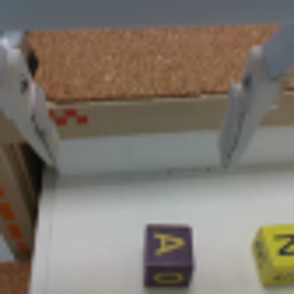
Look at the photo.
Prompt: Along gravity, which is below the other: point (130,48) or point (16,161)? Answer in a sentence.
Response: Point (16,161) is lower.

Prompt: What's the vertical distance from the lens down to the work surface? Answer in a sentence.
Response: It's 11.3 in up.

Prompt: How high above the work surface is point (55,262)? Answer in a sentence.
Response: It's 0.0 in up.

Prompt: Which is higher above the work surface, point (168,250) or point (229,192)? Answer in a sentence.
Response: Point (168,250) is higher.

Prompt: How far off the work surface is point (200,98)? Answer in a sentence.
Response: It's 4.1 in up.

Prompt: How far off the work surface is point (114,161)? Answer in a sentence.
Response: Its height is 0.7 in.

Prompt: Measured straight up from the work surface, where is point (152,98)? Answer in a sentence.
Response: It's 4.1 in up.

